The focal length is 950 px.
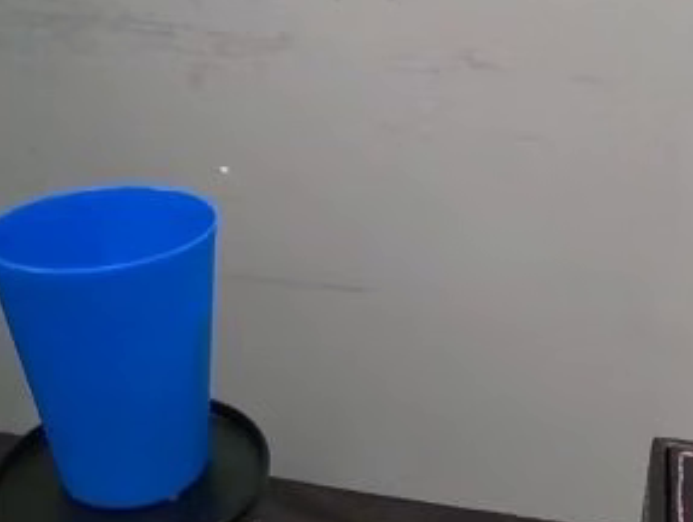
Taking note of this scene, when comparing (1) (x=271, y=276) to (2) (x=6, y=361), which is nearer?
(1) (x=271, y=276)

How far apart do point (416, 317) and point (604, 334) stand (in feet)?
0.48

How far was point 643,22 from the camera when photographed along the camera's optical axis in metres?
0.61

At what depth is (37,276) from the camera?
0.24 meters

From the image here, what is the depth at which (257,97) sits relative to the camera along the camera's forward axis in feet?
2.31

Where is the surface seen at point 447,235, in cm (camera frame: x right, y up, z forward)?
(7.7, 1.9, 70.6)

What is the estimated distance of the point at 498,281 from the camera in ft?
2.33

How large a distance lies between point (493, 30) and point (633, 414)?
1.035ft

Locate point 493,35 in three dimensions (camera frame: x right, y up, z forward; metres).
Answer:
(0.100, 0.153, 0.637)

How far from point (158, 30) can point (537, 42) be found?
27.4 cm

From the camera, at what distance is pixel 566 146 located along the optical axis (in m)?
0.65

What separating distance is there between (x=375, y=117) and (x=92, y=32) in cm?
21.9

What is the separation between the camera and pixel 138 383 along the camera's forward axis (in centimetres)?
26.3

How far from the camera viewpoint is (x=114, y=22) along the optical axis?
71.2cm

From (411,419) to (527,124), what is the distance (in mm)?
269

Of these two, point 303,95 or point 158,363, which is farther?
point 303,95

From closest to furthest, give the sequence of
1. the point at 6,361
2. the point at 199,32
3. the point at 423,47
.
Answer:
the point at 423,47 → the point at 199,32 → the point at 6,361

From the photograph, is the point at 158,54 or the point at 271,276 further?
the point at 271,276

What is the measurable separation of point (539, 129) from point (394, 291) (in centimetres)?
17.2

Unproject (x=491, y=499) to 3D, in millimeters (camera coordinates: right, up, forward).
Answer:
(123, -201, 793)

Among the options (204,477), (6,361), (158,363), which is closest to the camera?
(158,363)

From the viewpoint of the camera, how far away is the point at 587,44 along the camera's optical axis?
622mm

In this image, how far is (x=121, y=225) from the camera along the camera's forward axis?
0.30 metres
